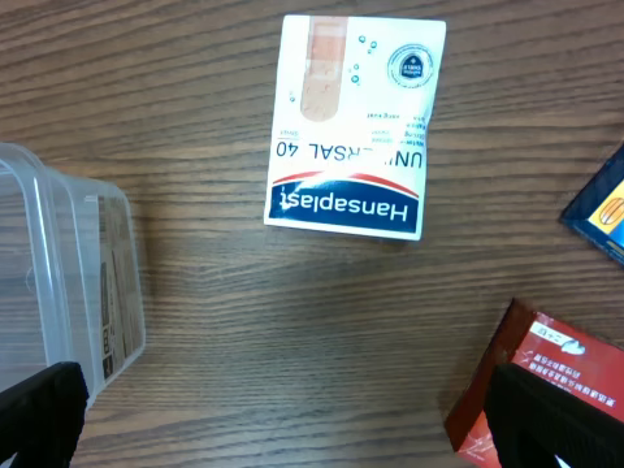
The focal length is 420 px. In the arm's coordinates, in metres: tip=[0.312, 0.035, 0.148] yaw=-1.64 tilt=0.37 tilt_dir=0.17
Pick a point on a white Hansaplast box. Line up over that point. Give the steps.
White Hansaplast box: at (356, 63)
Where the gripper would land: (304, 272)
Error right in the picture ≈ 0.025 m
Error up in the picture ≈ 0.110 m
Picture right, in the arm's axes = (cos(yaw), sin(yaw)) = (cos(-1.64), sin(-1.64)) = (-0.069, -0.998)
Picture up, in the arm's axes = (-sin(yaw), cos(yaw)) = (0.998, -0.069)
Move = error right × picture right + error up × picture up = 0.025 × (-0.069, -0.998) + 0.110 × (0.998, -0.069) = (0.108, -0.033) m
Target = tip + move = (0.312, 0.035) + (0.108, -0.033) = (0.420, 0.002) m
Length of the move = √(0.108² + (-0.033)²) = 0.113 m
Lined up before the move (within 0.02 m)? 0.113 ≥ 0.02, so no
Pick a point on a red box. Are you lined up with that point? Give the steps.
Red box: at (585, 365)
Where the gripper would land: (304, 272)
Error right in the picture ≈ 0.142 m
Error up in the picture ≈ -0.038 m
Picture right, in the arm's axes = (cos(yaw), sin(yaw)) = (cos(-1.64), sin(-1.64)) = (-0.069, -0.998)
Picture up, in the arm's axes = (-sin(yaw), cos(yaw)) = (0.998, -0.069)
Move = error right × picture right + error up × picture up = 0.142 × (-0.069, -0.998) + (-0.038) × (0.998, -0.069) = (-0.048, -0.139) m
Target = tip + move = (0.312, 0.035) + (-0.048, -0.139) = (0.264, -0.104) m
Length of the move = √((-0.048)² + (-0.139)²) = 0.147 m
Lined up (within 0.02 m)? 0.147 ≥ 0.02, so no
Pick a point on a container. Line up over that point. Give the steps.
Container: at (4, 291)
Where the gripper would land: (304, 272)
Error right in the picture ≈ -0.198 m
Error up in the picture ≈ -0.019 m
Picture right, in the arm's axes = (cos(yaw), sin(yaw)) = (cos(-1.64), sin(-1.64)) = (-0.069, -0.998)
Picture up, in the arm's axes = (-sin(yaw), cos(yaw)) = (0.998, -0.069)
Move = error right × picture right + error up × picture up = -0.198 × (-0.069, -0.998) + (-0.019) × (0.998, -0.069) = (-0.005, 0.199) m
Target = tip + move = (0.312, 0.035) + (-0.005, 0.199) = (0.307, 0.234) m
Length of the move = √((-0.005)² + 0.199²) = 0.199 m
Lined up before the move (within 0.02 m)? 0.199 ≥ 0.02, so no
